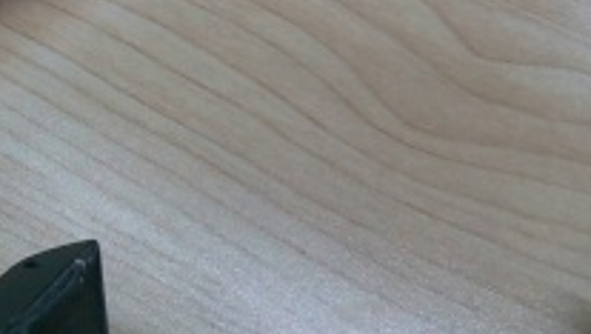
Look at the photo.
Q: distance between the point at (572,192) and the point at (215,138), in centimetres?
Approximately 7.0 cm.
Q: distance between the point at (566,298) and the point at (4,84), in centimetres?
Approximately 12.1 cm.
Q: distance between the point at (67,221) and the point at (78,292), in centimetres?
Approximately 4.2 cm.
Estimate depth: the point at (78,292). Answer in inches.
It's about 3.1 in away.
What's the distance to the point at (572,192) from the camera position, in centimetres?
About 11.7 cm from the camera.
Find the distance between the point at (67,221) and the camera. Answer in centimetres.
The depth is 11.7 cm.
